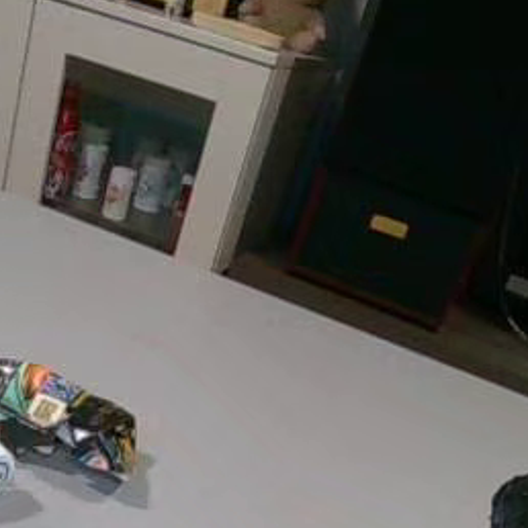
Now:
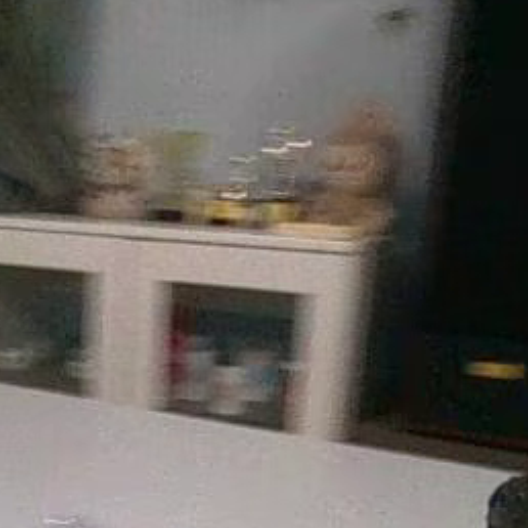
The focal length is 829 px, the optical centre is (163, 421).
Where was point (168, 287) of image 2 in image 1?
[76, 63]
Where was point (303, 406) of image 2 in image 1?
[189, 224]
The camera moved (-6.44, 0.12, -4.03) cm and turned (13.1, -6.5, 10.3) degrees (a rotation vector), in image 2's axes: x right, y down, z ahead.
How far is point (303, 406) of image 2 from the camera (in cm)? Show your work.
Same point in image 1: (189, 224)
Lens distortion: small
Without the rotation = (189, 224) rotated by (-13.1, 6.5, -10.3) degrees = (263, 406)
Parallax in x = 263 - 303 = -40 px
Pixels from centre = 263 - 163 = 100 px
Depth = (focal length · move right - pixels from centre · move ahead) / parallax = (829 · (-6.44) - 100 · (-4.03)) / (-40) = (-5338.76 - (-403)) / (-40) = -4935.76 / (-40) = 123.4 cm
